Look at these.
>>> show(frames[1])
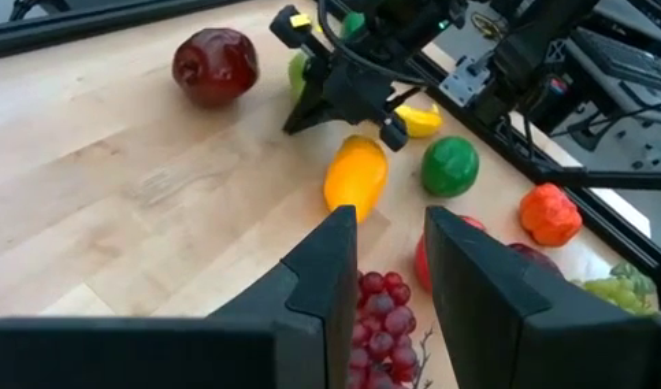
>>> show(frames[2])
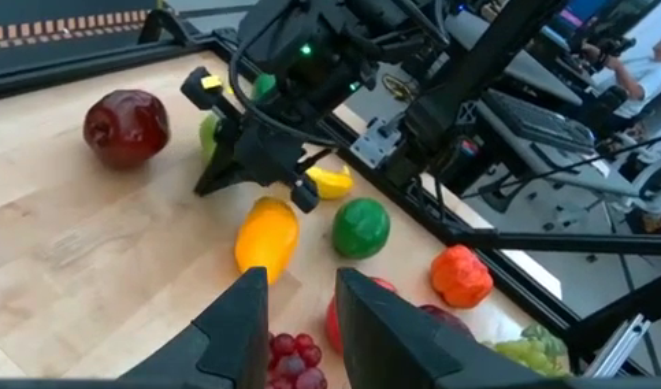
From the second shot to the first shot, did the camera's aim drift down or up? down
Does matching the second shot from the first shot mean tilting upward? yes
